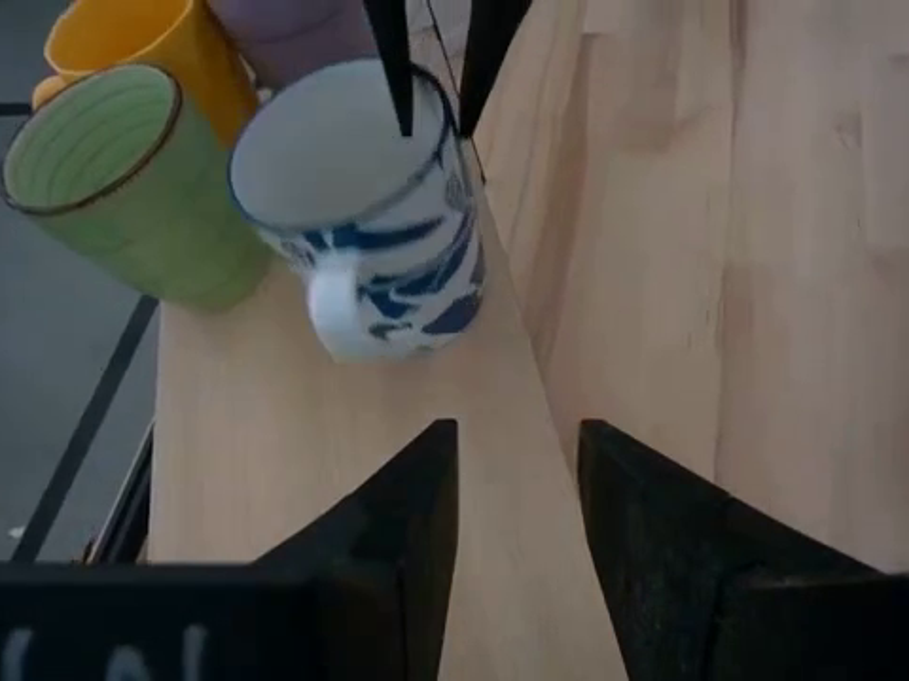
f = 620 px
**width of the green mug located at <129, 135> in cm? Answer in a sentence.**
The breadth of the green mug located at <129, 135> is about 8.0 centimeters.

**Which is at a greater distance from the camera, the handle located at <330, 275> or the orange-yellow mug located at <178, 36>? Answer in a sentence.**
Comparing the orange-yellow mug located at <178, 36> and the handle located at <330, 275>, the more distant object is the orange-yellow mug.

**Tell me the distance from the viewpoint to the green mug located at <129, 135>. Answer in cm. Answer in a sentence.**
The distance between the lens and the green mug located at <129, 135> is 29.5 centimeters.

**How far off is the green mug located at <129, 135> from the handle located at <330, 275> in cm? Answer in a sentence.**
The handle located at <330, 275> and the green mug located at <129, 135> are 16.6 centimeters apart.

